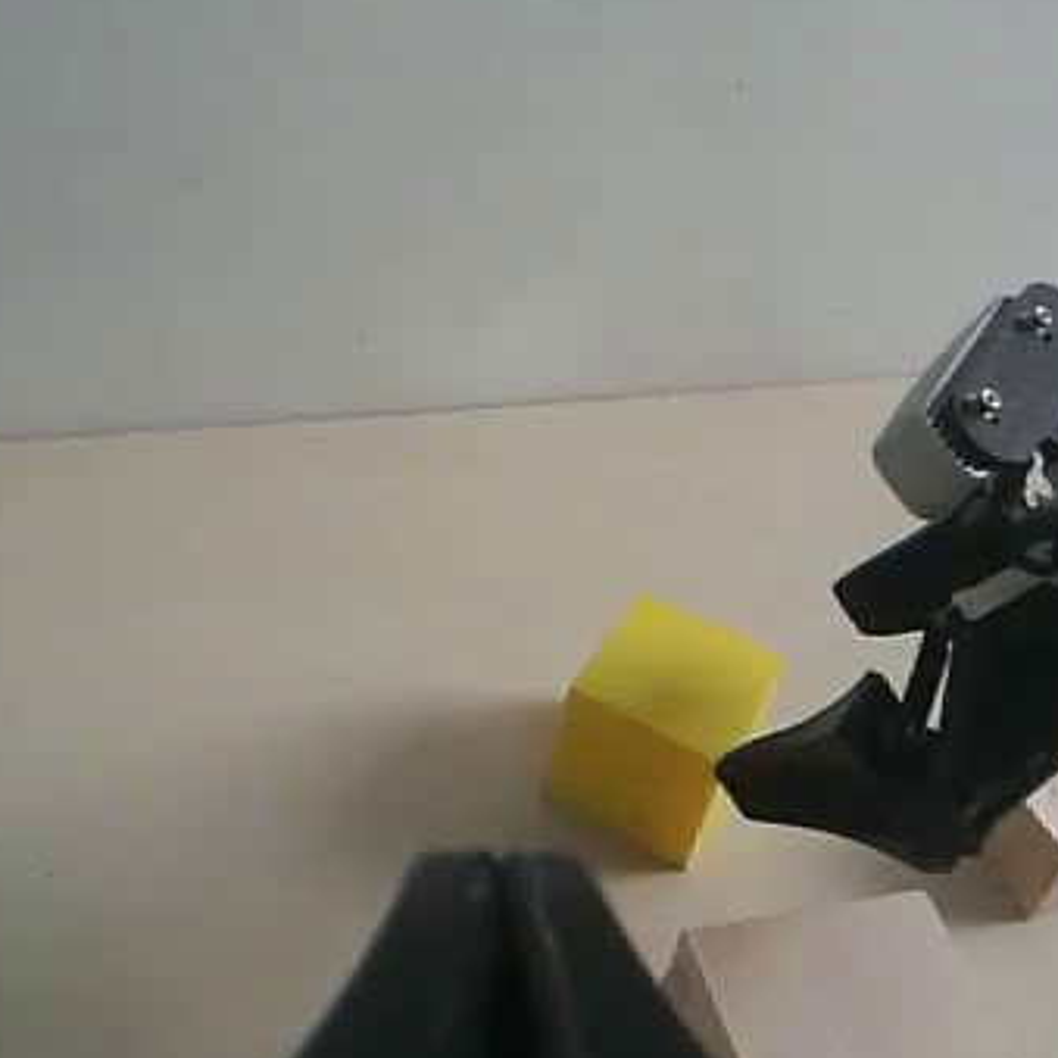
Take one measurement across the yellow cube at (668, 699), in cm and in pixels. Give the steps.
True size: about 8.2 cm
Edge pixels: (603, 823), (710, 622)
Size in pixels = sqrt((710 - 603)^2 + (823 - 622)^2) = 228 px
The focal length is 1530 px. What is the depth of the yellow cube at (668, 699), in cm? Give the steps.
Distance = focal length * true size / size in pixels = 1530 * 8.2 / 228 = 55.0 cm
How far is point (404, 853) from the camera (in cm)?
53.8
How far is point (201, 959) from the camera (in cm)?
49.6
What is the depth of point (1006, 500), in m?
0.38
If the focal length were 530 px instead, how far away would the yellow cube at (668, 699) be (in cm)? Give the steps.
Distance = focal length * true size / size in pixels = 530 * 8.2 / 228 = 19.1 cm
